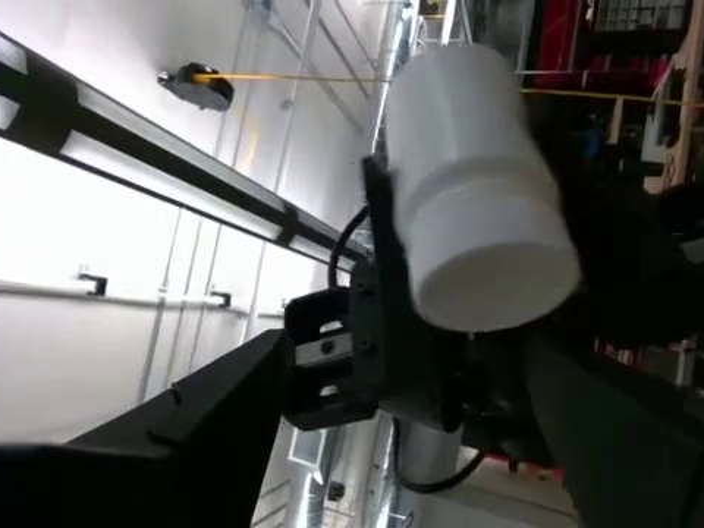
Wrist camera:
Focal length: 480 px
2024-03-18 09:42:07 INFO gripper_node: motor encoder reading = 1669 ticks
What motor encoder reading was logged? 1669 ticks
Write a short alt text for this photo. A white plastic cylinder beside a black robot gripper in a cluttered indoor workspace with white walls.
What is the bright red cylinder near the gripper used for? The cylinder near the gripper is white, not red, and its use isn't clear from the photo.
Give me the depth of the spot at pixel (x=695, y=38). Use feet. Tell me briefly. About 6 feet.
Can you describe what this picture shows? A tilted view from a black gripper shows a white bottle-like cylinder up close, with a long light fixture, white walls, pipes and a cluttered work area behind it.
